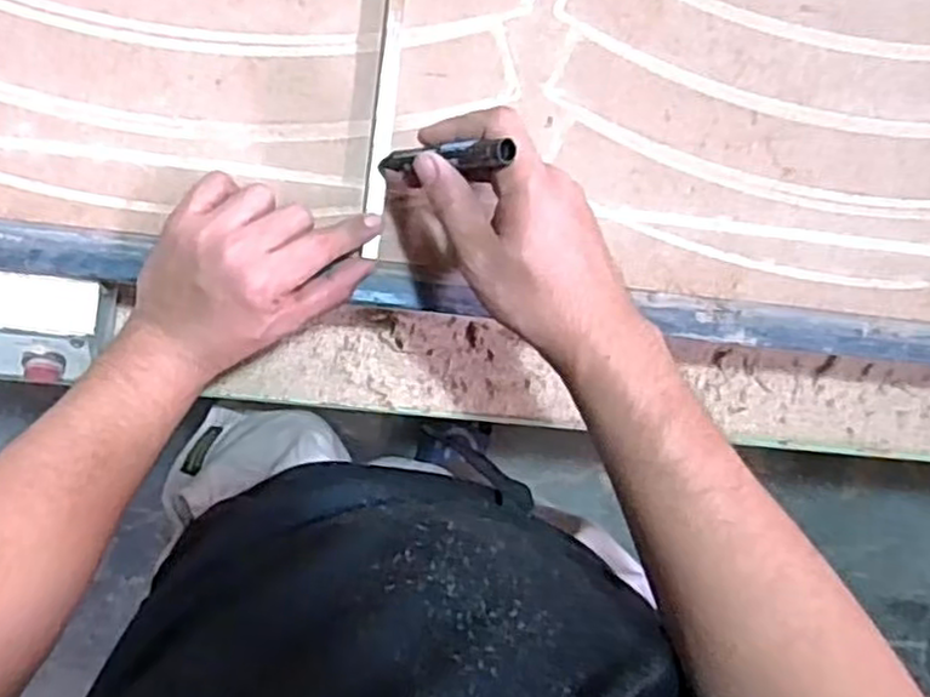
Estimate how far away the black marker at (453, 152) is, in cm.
49.4
